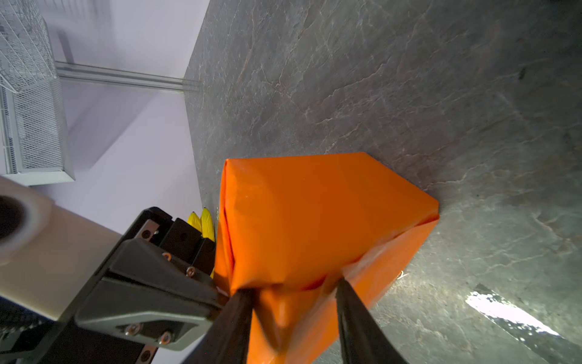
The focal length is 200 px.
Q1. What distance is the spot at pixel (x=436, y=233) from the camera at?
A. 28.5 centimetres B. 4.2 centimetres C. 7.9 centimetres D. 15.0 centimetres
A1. D

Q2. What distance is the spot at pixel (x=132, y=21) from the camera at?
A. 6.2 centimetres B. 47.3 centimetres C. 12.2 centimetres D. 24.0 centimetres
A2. B

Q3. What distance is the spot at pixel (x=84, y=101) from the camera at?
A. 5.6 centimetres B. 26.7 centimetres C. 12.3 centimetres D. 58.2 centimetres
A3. D

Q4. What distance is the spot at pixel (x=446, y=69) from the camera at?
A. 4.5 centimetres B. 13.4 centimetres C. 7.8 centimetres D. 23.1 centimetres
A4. B

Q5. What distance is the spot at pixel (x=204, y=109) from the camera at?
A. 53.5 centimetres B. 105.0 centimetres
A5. A

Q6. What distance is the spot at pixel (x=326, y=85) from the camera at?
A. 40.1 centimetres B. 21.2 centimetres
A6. B

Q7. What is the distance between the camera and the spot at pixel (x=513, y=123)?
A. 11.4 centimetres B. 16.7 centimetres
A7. A

